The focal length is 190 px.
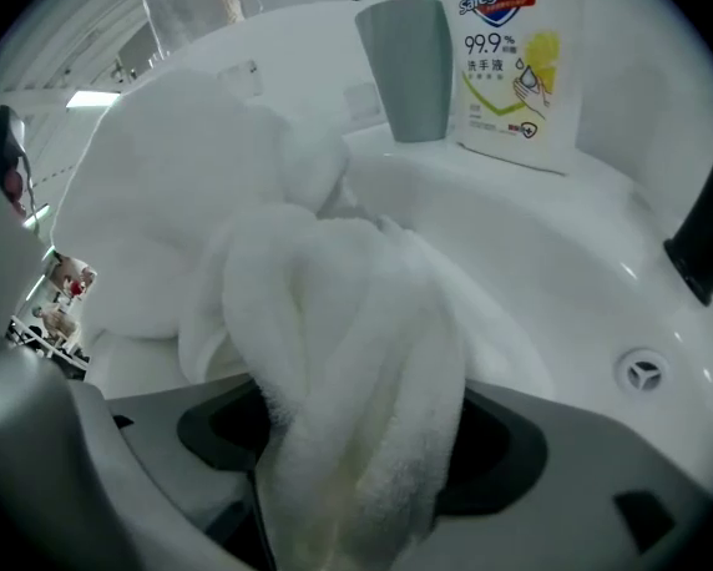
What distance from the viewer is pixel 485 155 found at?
0.102 meters

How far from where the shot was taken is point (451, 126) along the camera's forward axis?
13.0cm

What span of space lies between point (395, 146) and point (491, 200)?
11.5cm

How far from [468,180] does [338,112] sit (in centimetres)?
26.9

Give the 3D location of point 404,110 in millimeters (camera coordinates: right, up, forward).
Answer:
(42, 153, 124)

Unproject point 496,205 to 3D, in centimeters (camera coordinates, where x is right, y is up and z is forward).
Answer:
(7.7, 4.3, 8.4)

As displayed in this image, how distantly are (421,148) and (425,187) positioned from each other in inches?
2.05

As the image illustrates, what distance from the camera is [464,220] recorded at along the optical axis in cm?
10.5

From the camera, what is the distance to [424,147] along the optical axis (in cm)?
13.6

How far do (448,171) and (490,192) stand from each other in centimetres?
3.6

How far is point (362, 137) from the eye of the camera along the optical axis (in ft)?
0.653

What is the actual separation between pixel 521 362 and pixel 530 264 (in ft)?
0.177

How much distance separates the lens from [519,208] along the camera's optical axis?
0.244 feet

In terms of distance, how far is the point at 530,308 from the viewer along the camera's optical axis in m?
0.082

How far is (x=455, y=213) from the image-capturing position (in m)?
0.109

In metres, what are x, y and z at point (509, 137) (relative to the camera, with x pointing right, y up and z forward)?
(0.094, 0.090, 0.077)

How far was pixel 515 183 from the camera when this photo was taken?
0.270ft
